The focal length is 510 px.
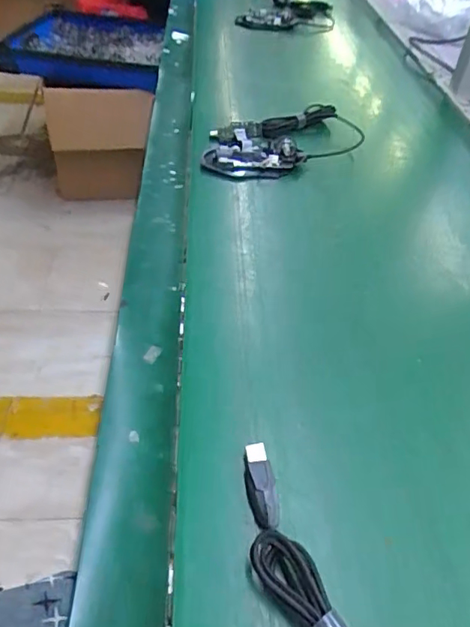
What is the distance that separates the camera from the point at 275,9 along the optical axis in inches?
35.82

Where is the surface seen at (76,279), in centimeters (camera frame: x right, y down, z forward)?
(-48.5, -10.5, 155.2)

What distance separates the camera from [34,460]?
1103 millimetres

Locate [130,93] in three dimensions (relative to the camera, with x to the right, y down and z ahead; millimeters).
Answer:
(-282, -596, 1367)

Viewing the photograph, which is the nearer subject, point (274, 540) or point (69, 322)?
point (274, 540)

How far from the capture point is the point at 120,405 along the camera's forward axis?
0.35 m

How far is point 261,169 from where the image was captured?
57.8 cm

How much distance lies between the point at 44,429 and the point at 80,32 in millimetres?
1213

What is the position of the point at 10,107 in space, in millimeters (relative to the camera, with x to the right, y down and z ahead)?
(-968, -889, 2181)

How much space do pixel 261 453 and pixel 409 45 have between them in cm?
92.8

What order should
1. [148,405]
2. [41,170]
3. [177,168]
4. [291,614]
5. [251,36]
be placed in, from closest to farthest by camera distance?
[291,614] < [148,405] < [177,168] < [251,36] < [41,170]

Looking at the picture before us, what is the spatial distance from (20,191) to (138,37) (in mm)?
682

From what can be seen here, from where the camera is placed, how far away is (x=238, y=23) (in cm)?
91.4

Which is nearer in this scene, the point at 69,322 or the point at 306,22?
the point at 306,22

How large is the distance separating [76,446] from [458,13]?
1180mm

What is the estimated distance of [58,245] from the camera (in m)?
1.66

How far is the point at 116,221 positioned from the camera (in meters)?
1.69

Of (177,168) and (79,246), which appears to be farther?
(79,246)

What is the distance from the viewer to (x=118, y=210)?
1710 mm

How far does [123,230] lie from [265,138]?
3.715 ft

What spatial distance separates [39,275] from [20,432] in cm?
61.7

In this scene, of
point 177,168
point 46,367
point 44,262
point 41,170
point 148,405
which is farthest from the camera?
point 41,170

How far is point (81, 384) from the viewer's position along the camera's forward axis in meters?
1.27
